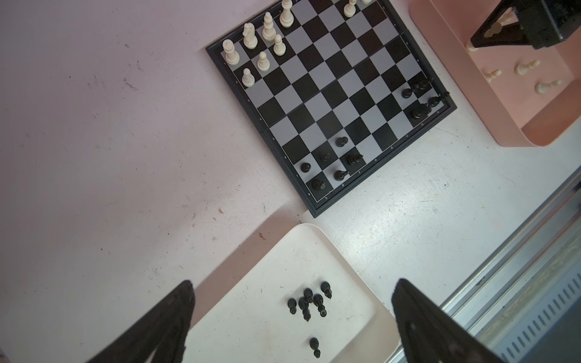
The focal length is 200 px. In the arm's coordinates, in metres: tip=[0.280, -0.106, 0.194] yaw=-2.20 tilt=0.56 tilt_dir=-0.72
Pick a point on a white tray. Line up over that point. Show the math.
White tray: at (249, 329)
Where the gripper would land: (281, 231)
Error right in the picture: about -0.044 m
Error up in the picture: about -0.120 m
Picture right, in the arm's axes = (cos(yaw), sin(yaw)) = (cos(-2.20), sin(-2.20)) = (-0.589, -0.808)
Picture up, in the arm's axes = (-sin(yaw), cos(yaw)) = (0.808, -0.589)
Move = error right * picture right + error up * picture up = -0.044 * (-0.589, -0.808) + (-0.120) * (0.808, -0.589) = (-0.071, 0.106) m
Goal = tip + move = (0.280, -0.106) + (-0.071, 0.106) = (0.209, 0.000) m
Distance to move = sqrt((-0.071)^2 + 0.106^2) = 0.128 m
Lined up before the move (within 0.02 m)? 0.128 >= 0.02, so no
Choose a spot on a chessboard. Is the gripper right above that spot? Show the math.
Chessboard: at (325, 95)
Where the gripper would land: (281, 231)
Error right in the picture: about 0.058 m
Error up in the picture: about 0.170 m
Picture right, in the arm's axes = (cos(yaw), sin(yaw)) = (cos(-2.20), sin(-2.20)) = (-0.589, -0.808)
Picture up, in the arm's axes = (-sin(yaw), cos(yaw)) = (0.808, -0.589)
Move = error right * picture right + error up * picture up = 0.058 * (-0.589, -0.808) + 0.170 * (0.808, -0.589) = (0.103, -0.147) m
Goal = tip + move = (0.280, -0.106) + (0.103, -0.147) = (0.383, -0.253) m
Distance to move = sqrt(0.103^2 + (-0.147)^2) = 0.179 m
Lined up (within 0.02 m)? 0.179 >= 0.02, so no
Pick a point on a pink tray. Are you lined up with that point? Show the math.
Pink tray: at (525, 119)
Where the gripper would land: (281, 231)
Error right in the picture: about 0.378 m
Error up in the picture: about 0.154 m
Picture right, in the arm's axes = (cos(yaw), sin(yaw)) = (cos(-2.20), sin(-2.20)) = (-0.589, -0.808)
Picture up, in the arm's axes = (-sin(yaw), cos(yaw)) = (0.808, -0.589)
Move = error right * picture right + error up * picture up = 0.378 * (-0.589, -0.808) + 0.154 * (0.808, -0.589) = (-0.098, -0.396) m
Goal = tip + move = (0.280, -0.106) + (-0.098, -0.396) = (0.182, -0.502) m
Distance to move = sqrt((-0.098)^2 + (-0.396)^2) = 0.408 m
Lined up (within 0.02 m)? 0.408 >= 0.02, so no
